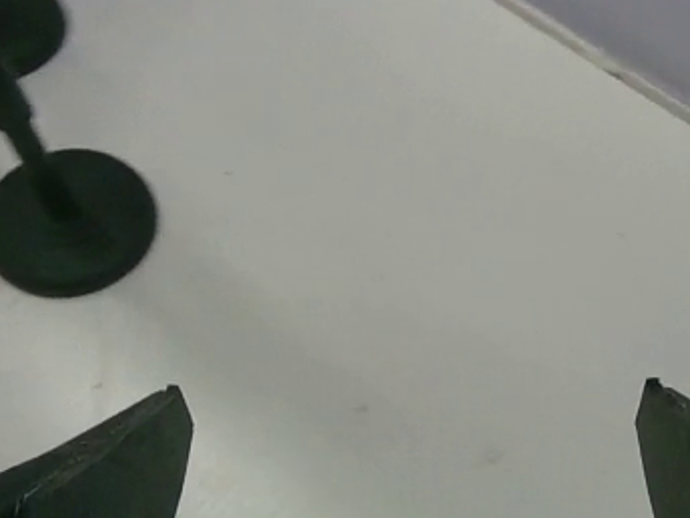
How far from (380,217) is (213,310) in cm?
13.0

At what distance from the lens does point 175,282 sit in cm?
52.8

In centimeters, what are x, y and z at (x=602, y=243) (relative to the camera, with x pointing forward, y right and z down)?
(54.3, 18.2, -1.1)

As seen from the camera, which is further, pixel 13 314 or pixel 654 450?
pixel 13 314

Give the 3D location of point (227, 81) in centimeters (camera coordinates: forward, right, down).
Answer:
(61.8, -8.7, -13.3)

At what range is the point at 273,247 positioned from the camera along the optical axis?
21.30 inches

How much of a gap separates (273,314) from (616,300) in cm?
23.0

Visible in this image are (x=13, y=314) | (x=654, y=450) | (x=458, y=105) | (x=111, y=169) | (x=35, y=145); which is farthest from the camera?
(x=458, y=105)

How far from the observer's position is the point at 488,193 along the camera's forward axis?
564 millimetres

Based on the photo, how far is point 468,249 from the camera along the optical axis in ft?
1.772

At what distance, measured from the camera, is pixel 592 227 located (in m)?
0.550

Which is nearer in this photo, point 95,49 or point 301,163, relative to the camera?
point 301,163

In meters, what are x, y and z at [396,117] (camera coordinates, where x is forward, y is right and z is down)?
(0.601, 0.040, -0.106)

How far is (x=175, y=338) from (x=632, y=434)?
29.3cm

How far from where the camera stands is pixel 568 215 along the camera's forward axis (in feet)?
1.821

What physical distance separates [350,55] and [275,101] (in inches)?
2.93

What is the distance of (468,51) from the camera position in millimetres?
638

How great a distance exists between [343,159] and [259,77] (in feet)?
0.328

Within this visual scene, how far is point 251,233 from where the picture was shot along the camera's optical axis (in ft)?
1.795

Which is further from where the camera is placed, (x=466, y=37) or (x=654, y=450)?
(x=466, y=37)

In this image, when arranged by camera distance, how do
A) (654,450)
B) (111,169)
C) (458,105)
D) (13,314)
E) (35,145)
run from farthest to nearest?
(458,105) → (111,169) → (13,314) → (35,145) → (654,450)

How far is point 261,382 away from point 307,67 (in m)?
0.263

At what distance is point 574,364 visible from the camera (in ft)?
1.626
